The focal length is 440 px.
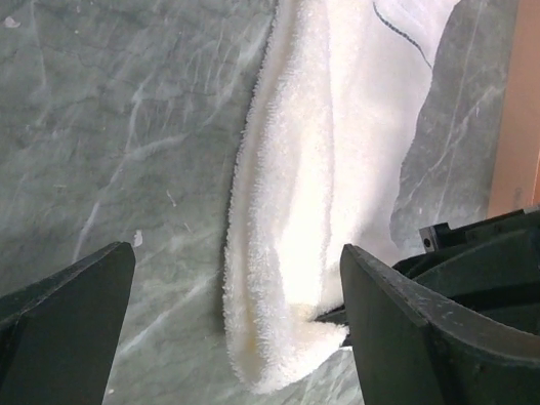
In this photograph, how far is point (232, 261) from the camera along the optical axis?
0.21 meters

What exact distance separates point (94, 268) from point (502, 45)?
49.2 centimetres

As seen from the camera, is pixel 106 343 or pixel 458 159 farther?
pixel 458 159

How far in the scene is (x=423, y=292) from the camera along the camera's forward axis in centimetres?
10.1

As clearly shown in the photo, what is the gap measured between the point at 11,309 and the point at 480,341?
8.7cm

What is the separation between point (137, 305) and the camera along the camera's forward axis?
185 mm

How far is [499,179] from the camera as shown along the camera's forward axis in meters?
0.49

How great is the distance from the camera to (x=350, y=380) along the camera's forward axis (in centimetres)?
32.3

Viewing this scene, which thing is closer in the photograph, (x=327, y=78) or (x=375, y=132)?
(x=327, y=78)

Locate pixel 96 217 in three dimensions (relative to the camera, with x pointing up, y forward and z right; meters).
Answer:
(-0.006, 0.167, -0.067)

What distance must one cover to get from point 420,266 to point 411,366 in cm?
18.0

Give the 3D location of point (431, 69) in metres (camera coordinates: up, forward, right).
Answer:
(0.099, 0.333, 0.120)

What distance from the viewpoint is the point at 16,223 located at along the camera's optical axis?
0.15 metres

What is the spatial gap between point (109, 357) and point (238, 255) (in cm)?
9.2

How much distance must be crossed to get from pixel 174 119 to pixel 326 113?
0.270 ft

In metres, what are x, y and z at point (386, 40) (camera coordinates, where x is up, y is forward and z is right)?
(0.103, 0.284, 0.074)

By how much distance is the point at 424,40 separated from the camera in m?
0.32

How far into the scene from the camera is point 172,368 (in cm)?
20.2

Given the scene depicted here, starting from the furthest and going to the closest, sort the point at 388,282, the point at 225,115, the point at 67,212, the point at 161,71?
the point at 225,115 → the point at 161,71 → the point at 67,212 → the point at 388,282

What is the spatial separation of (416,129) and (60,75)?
0.27 metres

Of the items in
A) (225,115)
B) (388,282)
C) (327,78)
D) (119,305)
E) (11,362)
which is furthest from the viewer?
(327,78)

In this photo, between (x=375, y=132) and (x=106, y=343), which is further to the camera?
(x=375, y=132)

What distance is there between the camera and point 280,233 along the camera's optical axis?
0.713 feet
